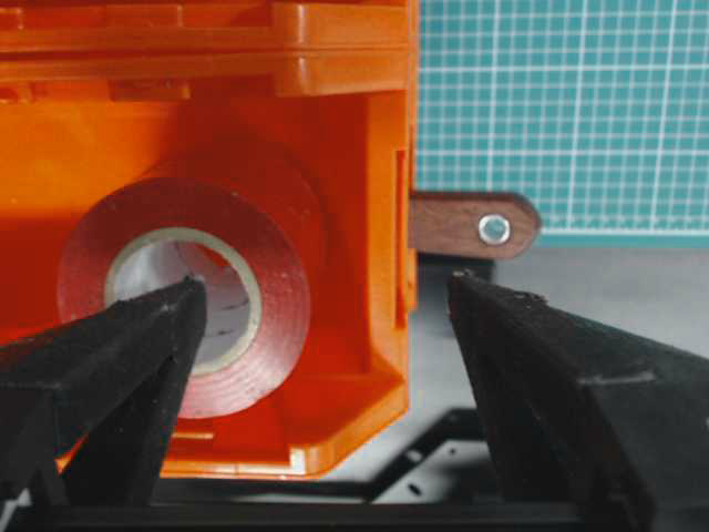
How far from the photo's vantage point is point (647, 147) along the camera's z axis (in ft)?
1.386

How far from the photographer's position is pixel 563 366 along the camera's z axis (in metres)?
0.102

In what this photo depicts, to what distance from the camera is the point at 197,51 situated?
15.8 centimetres

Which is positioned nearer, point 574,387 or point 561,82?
point 574,387

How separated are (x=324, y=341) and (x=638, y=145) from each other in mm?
282

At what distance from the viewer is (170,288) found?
149mm

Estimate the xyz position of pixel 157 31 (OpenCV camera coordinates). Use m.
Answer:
(-0.041, -0.051, 0.157)

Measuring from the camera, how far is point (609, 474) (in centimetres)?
8.9

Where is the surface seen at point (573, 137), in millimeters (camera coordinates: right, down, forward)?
(140, -75, 426)

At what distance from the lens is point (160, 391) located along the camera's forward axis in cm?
13.7

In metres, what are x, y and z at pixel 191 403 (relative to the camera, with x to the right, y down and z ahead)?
(-0.038, 0.036, 0.178)

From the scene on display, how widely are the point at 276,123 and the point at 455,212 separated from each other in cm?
8.0

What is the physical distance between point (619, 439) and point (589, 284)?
38.8 centimetres

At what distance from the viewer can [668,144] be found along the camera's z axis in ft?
1.380

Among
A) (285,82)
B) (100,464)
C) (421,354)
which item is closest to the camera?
(100,464)

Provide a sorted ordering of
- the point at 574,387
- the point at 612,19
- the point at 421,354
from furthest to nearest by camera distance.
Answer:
the point at 421,354
the point at 612,19
the point at 574,387

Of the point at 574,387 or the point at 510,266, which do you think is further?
the point at 510,266

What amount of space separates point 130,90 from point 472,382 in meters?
0.102

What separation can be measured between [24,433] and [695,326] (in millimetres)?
454

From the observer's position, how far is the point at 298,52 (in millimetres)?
157

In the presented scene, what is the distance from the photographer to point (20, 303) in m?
0.255

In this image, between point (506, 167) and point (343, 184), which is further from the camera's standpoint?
point (506, 167)

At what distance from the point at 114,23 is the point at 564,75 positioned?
322 millimetres
